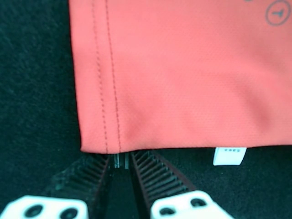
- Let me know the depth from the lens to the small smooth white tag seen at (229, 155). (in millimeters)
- Approximately 116 millimeters
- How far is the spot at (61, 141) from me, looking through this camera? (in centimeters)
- Approximately 12 centimeters
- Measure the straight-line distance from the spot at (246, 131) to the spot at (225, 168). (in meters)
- Approximately 0.03 meters
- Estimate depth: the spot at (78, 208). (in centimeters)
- Approximately 7 centimeters
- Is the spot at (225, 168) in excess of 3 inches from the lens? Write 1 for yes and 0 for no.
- 1
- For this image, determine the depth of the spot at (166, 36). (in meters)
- Approximately 0.11 meters
